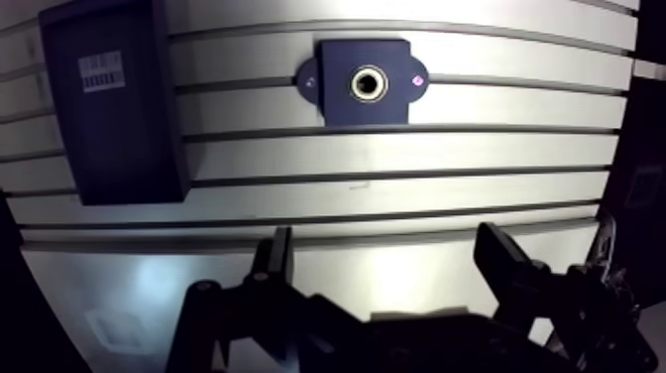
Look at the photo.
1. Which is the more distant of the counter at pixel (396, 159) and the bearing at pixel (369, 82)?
the counter
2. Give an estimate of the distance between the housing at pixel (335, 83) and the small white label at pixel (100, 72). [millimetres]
226 mm
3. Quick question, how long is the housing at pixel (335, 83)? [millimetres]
119 mm
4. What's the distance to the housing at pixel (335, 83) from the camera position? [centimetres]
31.2 cm
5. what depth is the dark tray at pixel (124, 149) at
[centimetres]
35.2 cm
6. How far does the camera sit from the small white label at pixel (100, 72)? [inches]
12.3 in
